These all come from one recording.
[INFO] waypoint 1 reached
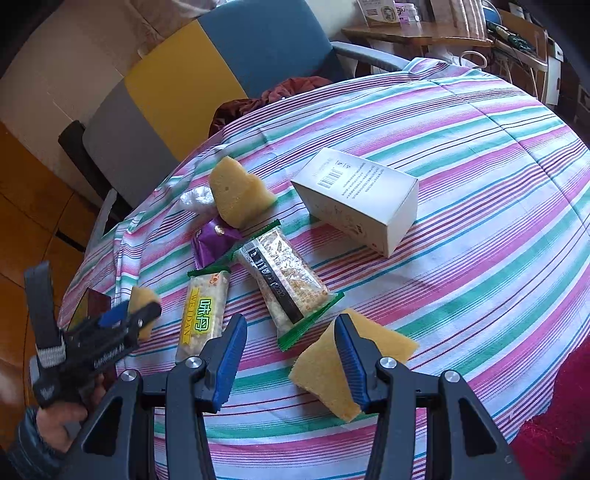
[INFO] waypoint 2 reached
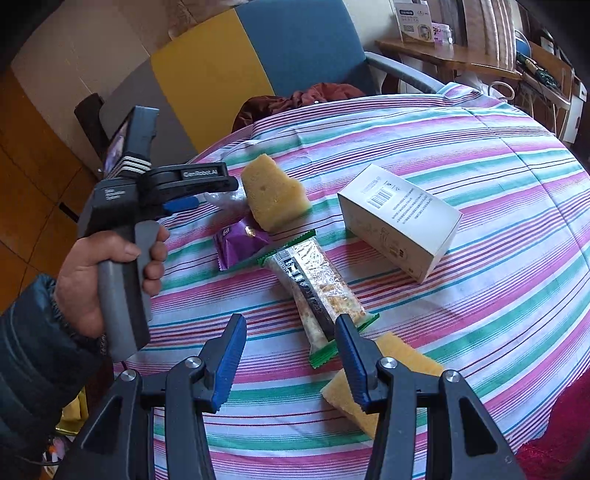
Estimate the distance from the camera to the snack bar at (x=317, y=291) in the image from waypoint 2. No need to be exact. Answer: 0.17 m
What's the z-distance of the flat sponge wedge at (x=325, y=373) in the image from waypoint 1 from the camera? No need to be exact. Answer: 0.12 m
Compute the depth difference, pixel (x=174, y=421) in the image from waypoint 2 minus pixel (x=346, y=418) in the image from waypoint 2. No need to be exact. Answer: -0.09 m
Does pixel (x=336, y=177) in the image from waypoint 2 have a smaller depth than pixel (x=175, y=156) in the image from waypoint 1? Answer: yes
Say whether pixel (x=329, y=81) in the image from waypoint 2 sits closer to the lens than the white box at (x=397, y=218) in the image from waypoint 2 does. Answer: no
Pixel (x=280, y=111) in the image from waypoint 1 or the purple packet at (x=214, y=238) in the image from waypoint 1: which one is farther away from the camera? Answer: pixel (x=280, y=111) in the image from waypoint 1
